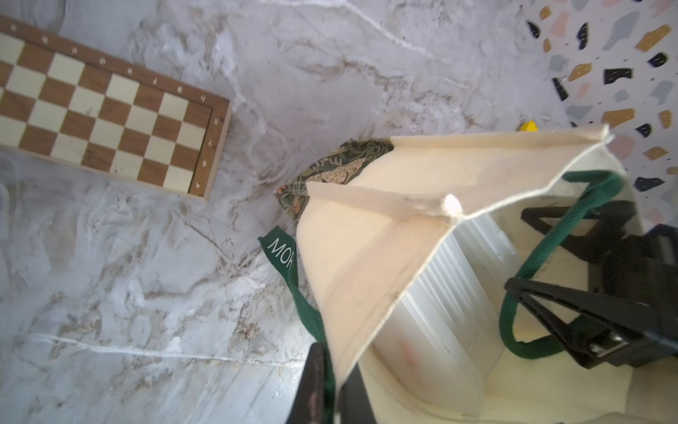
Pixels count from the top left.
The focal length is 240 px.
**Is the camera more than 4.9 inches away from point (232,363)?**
Yes.

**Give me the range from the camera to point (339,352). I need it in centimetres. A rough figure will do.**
8 centimetres from the camera.

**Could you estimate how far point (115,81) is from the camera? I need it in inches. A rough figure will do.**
That's 10 inches.

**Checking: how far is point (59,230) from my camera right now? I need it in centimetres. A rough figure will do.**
I'd say 26 centimetres.

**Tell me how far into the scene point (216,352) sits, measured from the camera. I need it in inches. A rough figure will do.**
The camera is 12 inches from point (216,352).

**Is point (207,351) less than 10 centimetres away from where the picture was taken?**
No.

